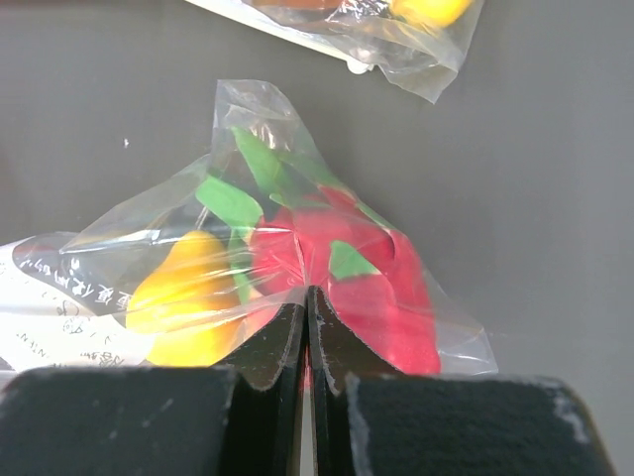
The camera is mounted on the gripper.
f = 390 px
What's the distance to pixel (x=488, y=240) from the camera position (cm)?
~24.6 cm
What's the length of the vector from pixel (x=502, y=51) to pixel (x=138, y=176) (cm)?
~26.9 cm
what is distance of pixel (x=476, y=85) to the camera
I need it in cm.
~25.0 cm
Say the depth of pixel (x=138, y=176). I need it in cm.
~29.2 cm
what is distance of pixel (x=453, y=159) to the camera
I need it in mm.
~251 mm
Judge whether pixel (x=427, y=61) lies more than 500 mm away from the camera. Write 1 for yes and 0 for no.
0
